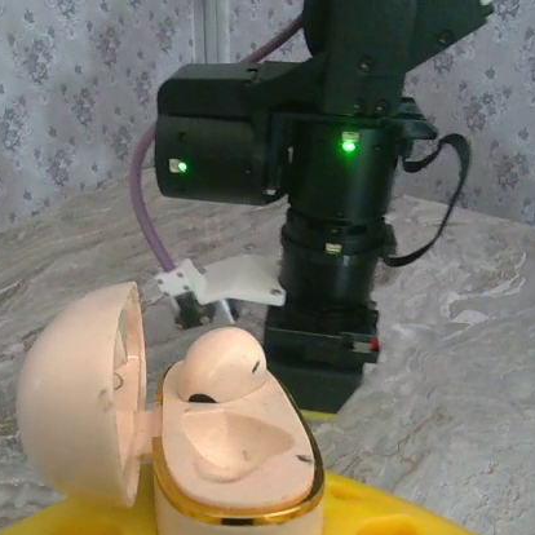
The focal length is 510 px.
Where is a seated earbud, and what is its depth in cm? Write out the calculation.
Pixel: (224, 365)
Edges: (182, 365), (265, 365)
Span in the image = 265 - 182 = 83 px
Actual span: about 1.4 cm
Depth = focal length * actual span / span in the image = 510 * 1.4 / 83 = 8.6 cm
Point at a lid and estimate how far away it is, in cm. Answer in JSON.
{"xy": [80, 401], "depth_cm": 7.2}
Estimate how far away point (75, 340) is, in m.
0.077
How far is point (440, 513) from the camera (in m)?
0.305
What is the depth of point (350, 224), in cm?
24.3
